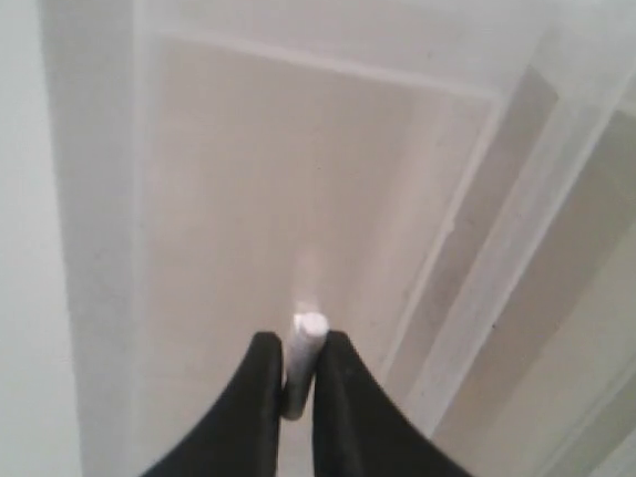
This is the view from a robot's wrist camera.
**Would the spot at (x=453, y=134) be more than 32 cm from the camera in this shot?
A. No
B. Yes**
A.

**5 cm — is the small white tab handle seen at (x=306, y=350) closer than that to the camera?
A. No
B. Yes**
A.

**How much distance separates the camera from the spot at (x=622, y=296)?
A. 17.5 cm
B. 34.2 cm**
A.

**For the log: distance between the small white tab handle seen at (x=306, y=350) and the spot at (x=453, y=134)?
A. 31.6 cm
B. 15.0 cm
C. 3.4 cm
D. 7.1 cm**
D.

